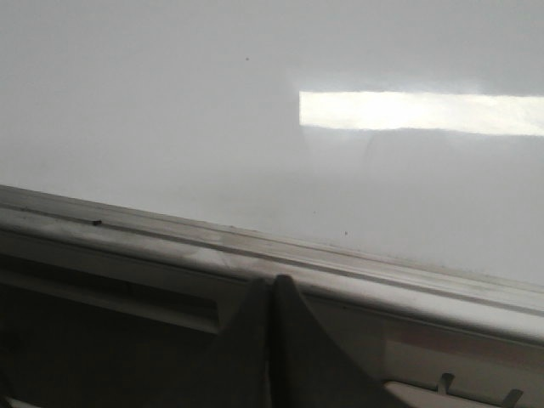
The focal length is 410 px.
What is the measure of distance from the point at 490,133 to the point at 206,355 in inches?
6.17

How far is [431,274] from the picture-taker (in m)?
0.169

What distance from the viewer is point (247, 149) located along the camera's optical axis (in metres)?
0.195

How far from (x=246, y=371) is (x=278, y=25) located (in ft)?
0.584

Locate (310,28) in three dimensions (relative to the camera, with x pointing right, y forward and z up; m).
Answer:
(0.017, 0.204, 0.081)

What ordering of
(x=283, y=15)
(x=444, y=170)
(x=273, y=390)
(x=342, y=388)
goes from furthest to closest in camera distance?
(x=283, y=15)
(x=444, y=170)
(x=273, y=390)
(x=342, y=388)

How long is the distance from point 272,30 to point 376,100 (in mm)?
63

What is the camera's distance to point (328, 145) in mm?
190

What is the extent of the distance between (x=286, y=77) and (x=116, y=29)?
0.316 ft

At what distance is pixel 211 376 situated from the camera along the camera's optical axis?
69 millimetres

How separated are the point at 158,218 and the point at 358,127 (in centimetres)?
10.1

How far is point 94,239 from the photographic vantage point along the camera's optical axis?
18.6cm

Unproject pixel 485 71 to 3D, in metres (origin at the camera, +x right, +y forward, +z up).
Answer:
(0.093, 0.185, 0.054)

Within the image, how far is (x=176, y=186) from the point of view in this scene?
0.197 m

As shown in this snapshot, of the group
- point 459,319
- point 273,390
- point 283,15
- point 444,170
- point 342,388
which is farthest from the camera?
point 283,15

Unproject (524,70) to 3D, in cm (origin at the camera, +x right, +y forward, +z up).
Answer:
(10.8, 18.3, 5.4)

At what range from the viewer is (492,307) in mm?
158

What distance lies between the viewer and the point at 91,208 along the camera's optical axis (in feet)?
0.652

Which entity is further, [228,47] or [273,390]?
[228,47]

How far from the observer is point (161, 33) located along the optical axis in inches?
8.51

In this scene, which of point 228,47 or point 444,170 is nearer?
point 444,170

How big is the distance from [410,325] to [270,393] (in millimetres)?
77

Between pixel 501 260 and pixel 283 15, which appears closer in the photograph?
pixel 501 260
